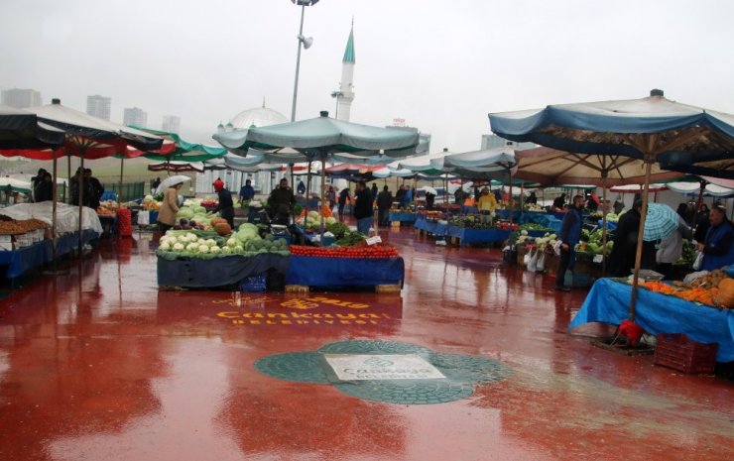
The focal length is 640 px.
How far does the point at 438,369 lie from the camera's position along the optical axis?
7.05 meters

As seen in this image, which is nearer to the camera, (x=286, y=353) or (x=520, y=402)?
(x=520, y=402)

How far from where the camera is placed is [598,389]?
21.9ft

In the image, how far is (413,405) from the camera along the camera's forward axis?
5.81 meters

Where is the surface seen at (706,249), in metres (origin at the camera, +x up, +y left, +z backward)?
(-0.29, -5.20, -9.77)

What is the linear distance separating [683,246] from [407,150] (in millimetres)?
6674

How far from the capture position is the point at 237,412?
543 cm

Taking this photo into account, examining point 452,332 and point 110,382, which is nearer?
point 110,382

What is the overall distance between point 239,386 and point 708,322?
17.8 feet

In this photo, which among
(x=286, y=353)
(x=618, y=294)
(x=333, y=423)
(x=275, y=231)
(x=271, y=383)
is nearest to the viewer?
(x=333, y=423)

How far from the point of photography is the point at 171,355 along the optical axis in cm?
707

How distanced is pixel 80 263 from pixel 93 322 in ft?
19.6

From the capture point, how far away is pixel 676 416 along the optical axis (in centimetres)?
594

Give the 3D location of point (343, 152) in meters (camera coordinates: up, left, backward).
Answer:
(1.61, 0.48, -13.12)

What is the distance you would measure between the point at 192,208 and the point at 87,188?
449cm

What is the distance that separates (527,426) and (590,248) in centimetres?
956

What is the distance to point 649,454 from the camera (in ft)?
16.3

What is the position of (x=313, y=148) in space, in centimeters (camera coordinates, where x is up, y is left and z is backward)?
(153, 99, -1189)

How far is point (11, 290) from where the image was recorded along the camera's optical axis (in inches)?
402

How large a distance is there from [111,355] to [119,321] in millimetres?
1711

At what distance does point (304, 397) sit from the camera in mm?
5898

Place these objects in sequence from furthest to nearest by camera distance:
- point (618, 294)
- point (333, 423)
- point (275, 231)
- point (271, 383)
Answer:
1. point (275, 231)
2. point (618, 294)
3. point (271, 383)
4. point (333, 423)

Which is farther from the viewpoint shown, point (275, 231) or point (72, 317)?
point (275, 231)
